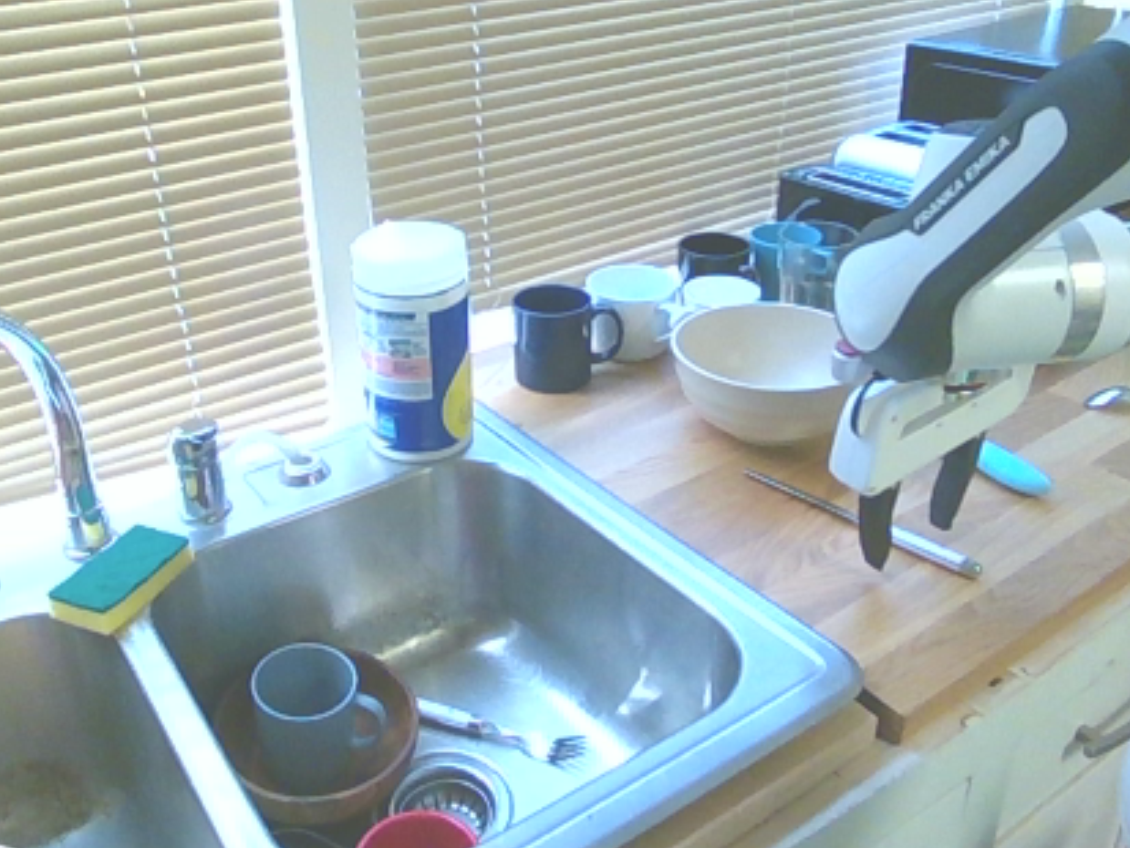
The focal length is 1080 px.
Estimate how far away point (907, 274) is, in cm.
61.4
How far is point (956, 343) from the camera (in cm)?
62.4
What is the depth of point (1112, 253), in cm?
63.0
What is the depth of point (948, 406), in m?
0.79
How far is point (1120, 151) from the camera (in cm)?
48.8
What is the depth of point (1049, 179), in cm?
51.5
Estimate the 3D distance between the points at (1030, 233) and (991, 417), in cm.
34.2
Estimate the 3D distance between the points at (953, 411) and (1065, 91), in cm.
35.1
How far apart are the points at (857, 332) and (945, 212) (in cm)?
9.8
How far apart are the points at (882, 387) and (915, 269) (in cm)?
17.1
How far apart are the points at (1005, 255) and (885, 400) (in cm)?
21.1
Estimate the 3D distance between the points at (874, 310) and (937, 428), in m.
0.21
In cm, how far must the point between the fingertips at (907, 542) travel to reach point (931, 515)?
4.1
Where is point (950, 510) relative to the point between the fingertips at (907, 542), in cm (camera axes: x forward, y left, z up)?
0.5, -3.7, 2.6
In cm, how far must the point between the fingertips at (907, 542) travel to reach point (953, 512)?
4.6
